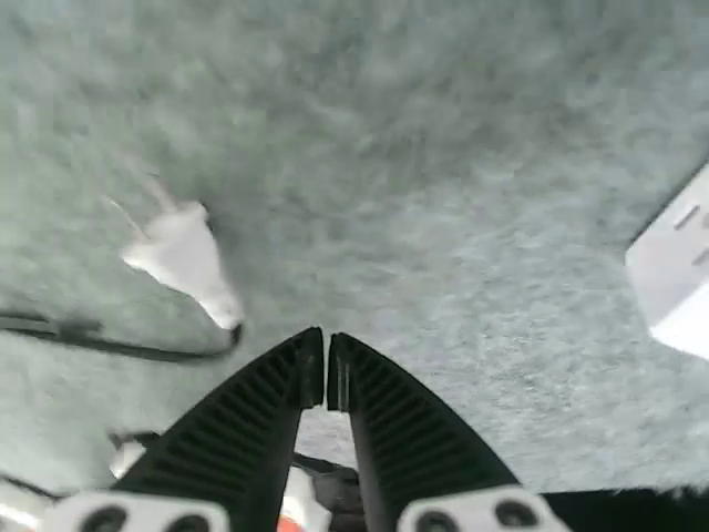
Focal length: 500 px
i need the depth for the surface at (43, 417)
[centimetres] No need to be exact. Looks like 26 centimetres.
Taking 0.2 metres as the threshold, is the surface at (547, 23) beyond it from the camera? no
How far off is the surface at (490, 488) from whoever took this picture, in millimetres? I'd say 80 millimetres.
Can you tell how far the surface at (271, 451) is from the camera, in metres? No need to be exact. The depth is 0.09 metres.
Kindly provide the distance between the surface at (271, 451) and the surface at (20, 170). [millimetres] 124 millimetres
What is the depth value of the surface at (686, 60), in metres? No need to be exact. That's 0.10 metres.
